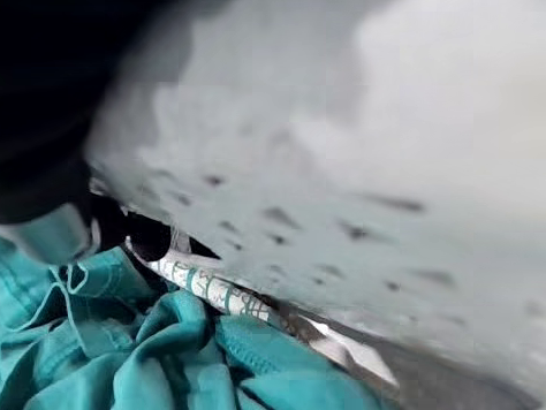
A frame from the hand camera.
depth to the spot at pixel (357, 314): 12.1 centimetres
straight-line distance the spot at pixel (456, 197) to the spot at pixel (357, 314): 8.2 centimetres
est. distance the spot at pixel (520, 377) to the spot at pixel (434, 393): 5.2 centimetres
nearer to lens (the spot at pixel (456, 197) / the spot at pixel (467, 306)): The spot at pixel (456, 197)
front-most of the spot at pixel (96, 175), the spot at pixel (520, 377): The spot at pixel (96, 175)
